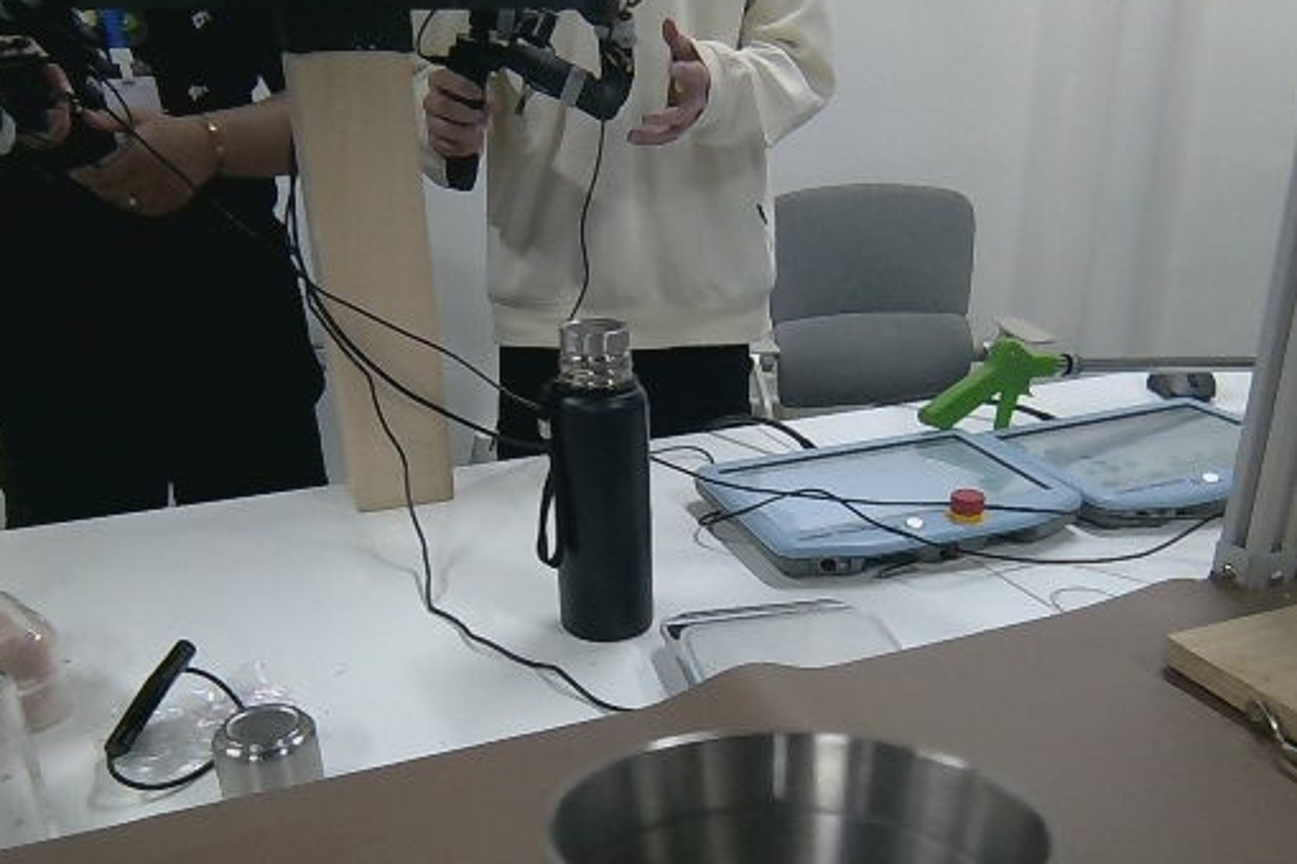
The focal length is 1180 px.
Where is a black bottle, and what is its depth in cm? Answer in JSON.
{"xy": [594, 406], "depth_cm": 80.1}
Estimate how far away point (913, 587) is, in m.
0.95
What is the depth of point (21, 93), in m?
1.02
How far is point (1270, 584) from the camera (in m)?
0.70
